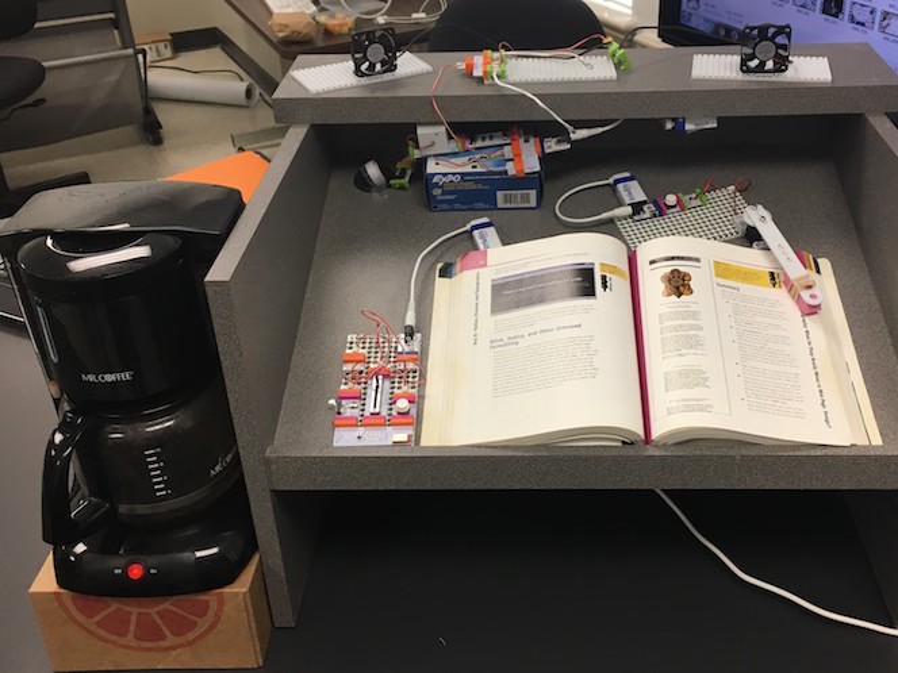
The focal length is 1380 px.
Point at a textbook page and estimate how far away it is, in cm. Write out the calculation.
Location: (737, 349)
Endpoints: (637, 257), (851, 443)
Size in pixels = sqrt((851 - 637)**2 + (443 - 257)**2) = 284 px
Real size ~ 26.1 cm
Depth = focal length * real size / size in pixels = 1380 * 26.1 / 284 = 126.8 cm
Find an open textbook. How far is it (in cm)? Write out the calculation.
Location: (637, 346)
Endpoints: (430, 338), (856, 358)
Size in pixels = sqrt((856 - 430)**2 + (358 - 338)**2) = 426 px
Real size ~ 39.5 cm
Depth = focal length * real size / size in pixels = 1380 * 39.5 / 426 = 128.0 cm
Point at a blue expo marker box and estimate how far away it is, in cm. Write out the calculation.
Location: (486, 179)
Endpoints: (426, 185), (541, 172)
Size in pixels = sqrt((541 - 426)**2 + (185 - 172)**2) = 116 px
Real size ~ 12.7 cm
Depth = focal length * real size / size in pixels = 1380 * 12.7 / 116 = 151.1 cm
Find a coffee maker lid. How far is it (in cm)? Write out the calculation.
Location: (98, 264)
Endpoints: (22, 269), (183, 257)
Size in pixels = sqrt((183 - 22)**2 + (269 - 257)**2) = 161 px
Real size ~ 14.0 cm
Depth = focal length * real size / size in pixels = 1380 * 14.0 / 161 = 120.0 cm
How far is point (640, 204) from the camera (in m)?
1.500
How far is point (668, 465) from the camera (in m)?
1.227
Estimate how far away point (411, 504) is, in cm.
149.8
